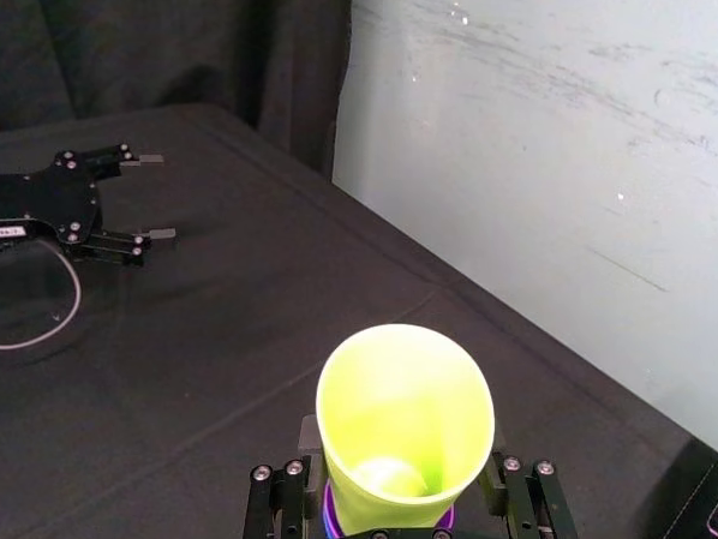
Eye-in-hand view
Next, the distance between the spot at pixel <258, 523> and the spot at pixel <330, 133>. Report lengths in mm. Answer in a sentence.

A straight line from the spot at pixel <258, 523> to the spot at pixel <330, 133> would be 767 mm long.

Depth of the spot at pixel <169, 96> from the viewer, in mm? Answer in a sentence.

The camera sees the spot at pixel <169, 96> at a depth of 794 mm.

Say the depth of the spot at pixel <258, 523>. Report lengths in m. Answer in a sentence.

Along the camera's viewing axis, the spot at pixel <258, 523> is 0.138 m out.

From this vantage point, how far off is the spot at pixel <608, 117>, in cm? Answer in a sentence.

The distance from the camera to the spot at pixel <608, 117> is 59.6 cm.

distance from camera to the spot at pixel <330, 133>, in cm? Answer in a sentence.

In this image, the depth of the spot at pixel <330, 133> is roughly 83.7 cm.

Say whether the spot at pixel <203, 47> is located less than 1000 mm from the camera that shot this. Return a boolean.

true

